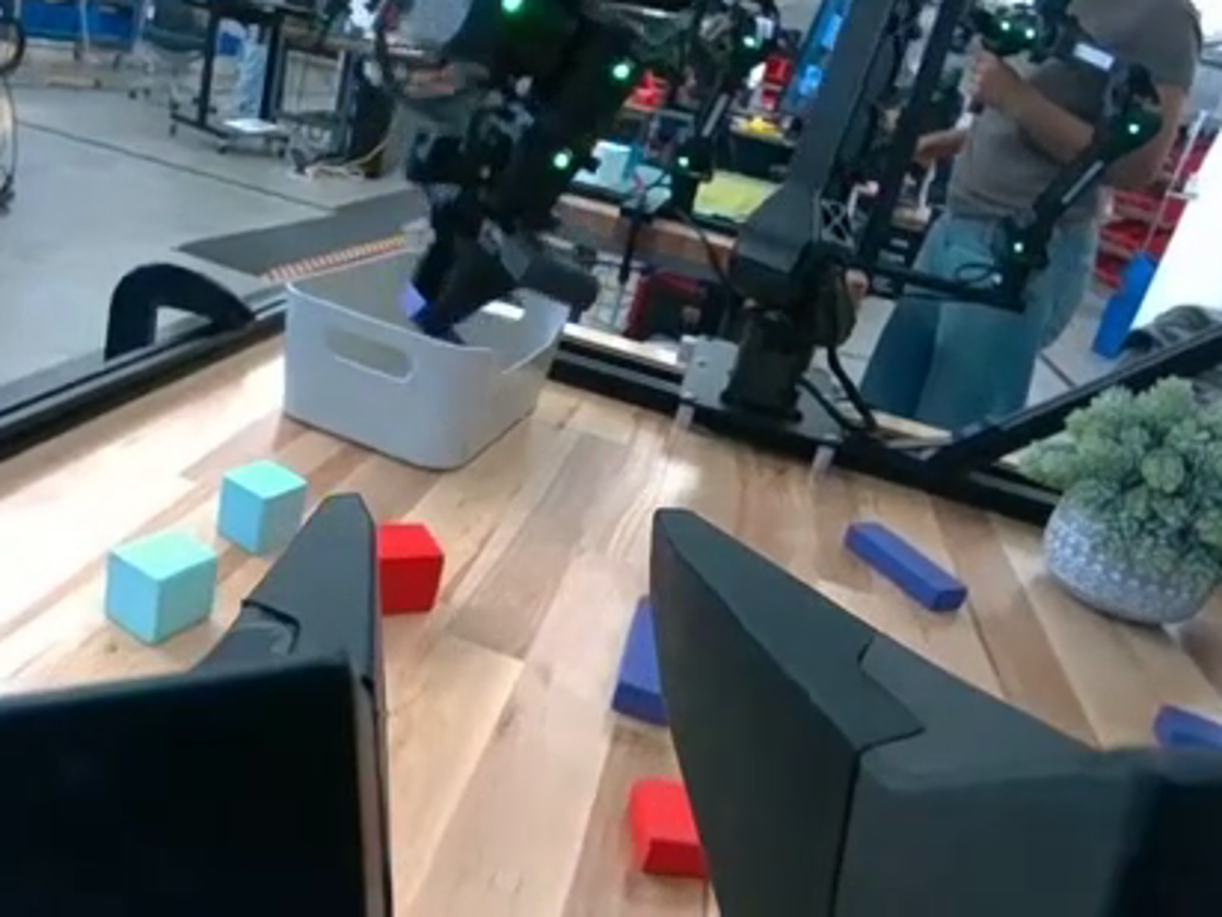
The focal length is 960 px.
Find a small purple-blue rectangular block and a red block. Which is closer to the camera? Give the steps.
Small purple-blue rectangular block: pixel (932, 589), depth ~ 54.1 cm
Red block: pixel (404, 544), depth ~ 42.1 cm
Comparison: 42.1 < 54.1
Answer: red block
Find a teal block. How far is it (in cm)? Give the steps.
Pixel: (161, 571)
Opposite edges: (108, 587), (215, 587)
Size in the image = 215 - 108 = 107 px
Actual size ~ 4.0 cm
Depth = focal length * actual size / size in the image = 960 * 4.0 / 107 = 35.9 cm
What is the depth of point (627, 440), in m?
0.682
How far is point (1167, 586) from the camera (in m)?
0.545
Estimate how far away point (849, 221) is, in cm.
70.9
